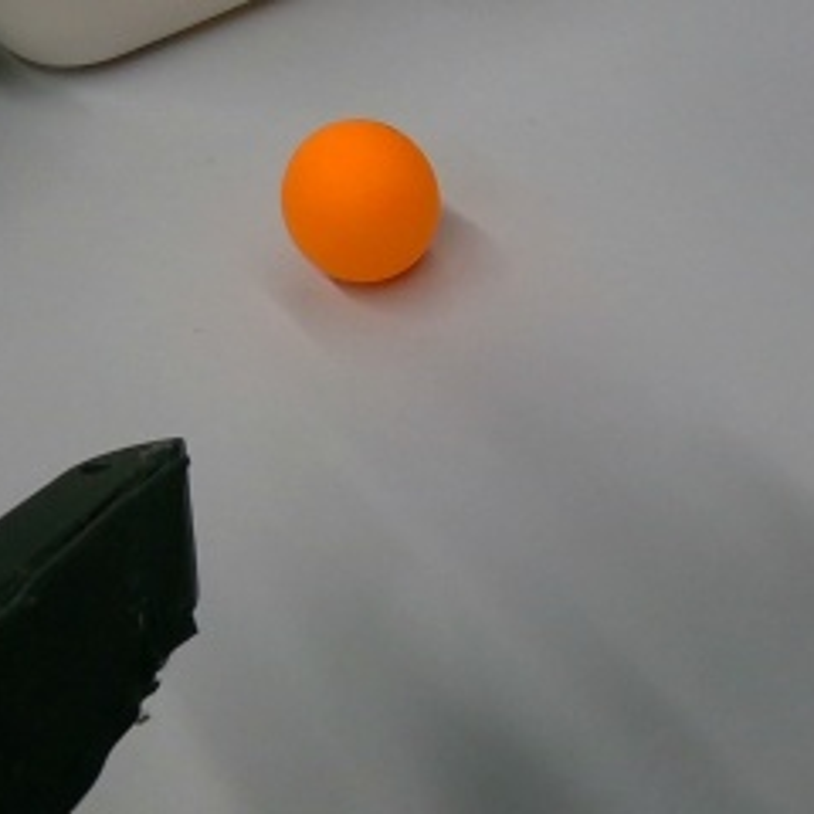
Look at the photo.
Set the gripper width for the orange ball: how wide is it?
3.8 cm.

